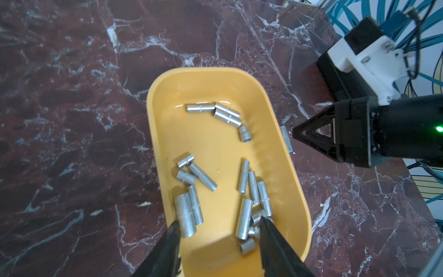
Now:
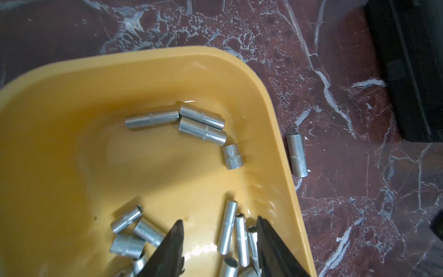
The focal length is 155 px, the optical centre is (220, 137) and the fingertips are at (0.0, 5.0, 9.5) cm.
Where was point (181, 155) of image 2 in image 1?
[214, 130]
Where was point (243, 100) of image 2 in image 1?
[252, 101]
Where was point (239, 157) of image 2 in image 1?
[249, 133]
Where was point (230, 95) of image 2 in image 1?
[244, 99]
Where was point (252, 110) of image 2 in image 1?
[259, 107]
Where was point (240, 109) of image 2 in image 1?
[250, 106]
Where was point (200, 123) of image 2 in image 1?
[226, 113]
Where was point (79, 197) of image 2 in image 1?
[161, 143]
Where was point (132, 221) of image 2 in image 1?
[188, 162]
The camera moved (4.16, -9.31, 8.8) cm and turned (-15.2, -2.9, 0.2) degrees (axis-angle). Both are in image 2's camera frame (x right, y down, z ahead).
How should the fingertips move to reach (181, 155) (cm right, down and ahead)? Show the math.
Same point in image 1: (214, 130)
Lens distortion: small
With the camera's turn undone = (214, 130) rotated by (15.2, 2.9, -0.2) degrees = (222, 87)
Disparity in y = 87 - 155 = -68 px
Pixels from centre = 87 - 137 = -50 px
Depth = (focal length × move down - pixels from centre × move ahead) / disparity = (155 × (-9.31) - (-50) × 8.8) / (-68) = (-1443.05 - (-440)) / (-68) = -1003.05 / (-68) = 14.8 cm
Right of the camera ≈ -3.8 cm
Down from the camera ≈ 1.5 cm
Offset = (right, down, depth) - fingertips = (-3.8, 1.5, 14.8) - (0.0, 5.0, 9.5) = (-3.8, -3.5, 5.3) cm
Is that point where the fingertips would close? no
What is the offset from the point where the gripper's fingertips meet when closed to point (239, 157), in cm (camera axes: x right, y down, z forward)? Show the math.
Same point in image 1: (249, 133)
Lens distortion: small
With the camera's turn undone = (249, 133) rotated by (15.2, 2.9, -0.2) degrees = (259, 90)
Disparity in y = 90 - 157 = -67 px
Pixels from centre = 90 - 137 = -47 px
Depth = (focal length × move down - pixels from centre × move ahead) / disparity = (155 × (-9.31) - (-47) × 8.8) / (-67) = (-1443.05 - (-413.6)) / (-67) = -1029.45 / (-67) = 15.4 cm
Right of the camera = (x - centre x) × depth / focal length = (239 - 220) × 15.4 / 155 = 1.9 cm
Down from the camera = (y - centre y) × depth / focal length = (157 - 137) × 15.4 / 155 = 2.0 cm
Offset = (right, down, depth) - fingertips = (1.9, 2.0, 15.4) - (0.0, 5.0, 9.5) = (1.9, -3.0, 5.9) cm
Is that point where the fingertips would close? no
